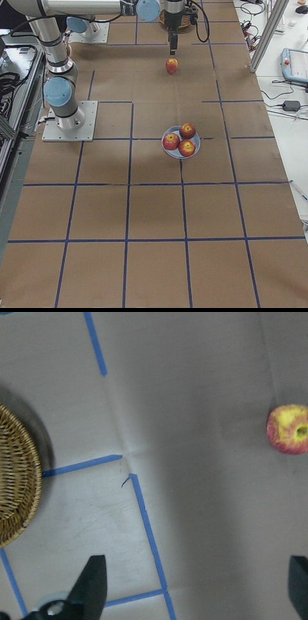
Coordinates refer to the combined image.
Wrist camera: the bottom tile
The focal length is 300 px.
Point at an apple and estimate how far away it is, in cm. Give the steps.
Pixel: (294, 429)
Edges: (294, 404), (294, 454)
Size in pixels = 454 - 404 = 50 px
Actual size ≈ 6.6 cm
Distance = focal length · actual size / size in pixels = 300 · 6.6 / 50 = 39.6 cm
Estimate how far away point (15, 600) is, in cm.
49.7
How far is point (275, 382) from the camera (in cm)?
43.8
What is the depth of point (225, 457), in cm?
45.9
